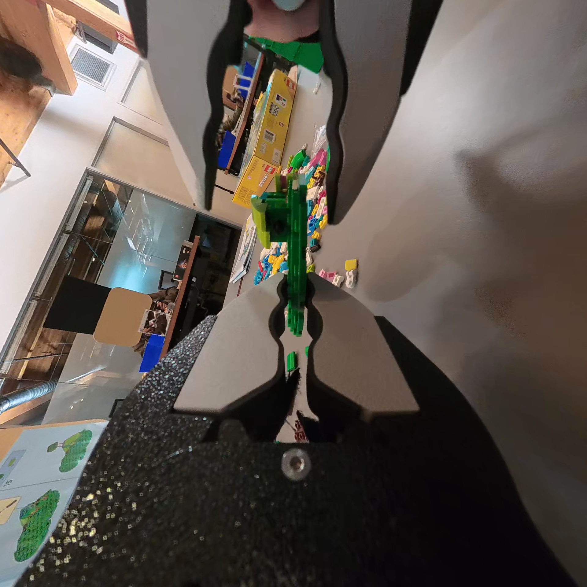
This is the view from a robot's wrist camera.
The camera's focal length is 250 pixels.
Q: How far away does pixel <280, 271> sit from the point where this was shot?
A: Its depth is about 33.4 centimeters.
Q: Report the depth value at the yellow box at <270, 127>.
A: Roughly 54.1 centimeters from the viewpoint.
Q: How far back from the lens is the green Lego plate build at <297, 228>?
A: Its depth is about 10.3 centimeters.
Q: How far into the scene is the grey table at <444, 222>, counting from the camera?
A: It's 13.7 centimeters away.
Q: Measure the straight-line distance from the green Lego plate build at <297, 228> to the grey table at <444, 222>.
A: 9.0 centimeters
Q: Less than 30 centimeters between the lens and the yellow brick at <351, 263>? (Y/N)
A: Y
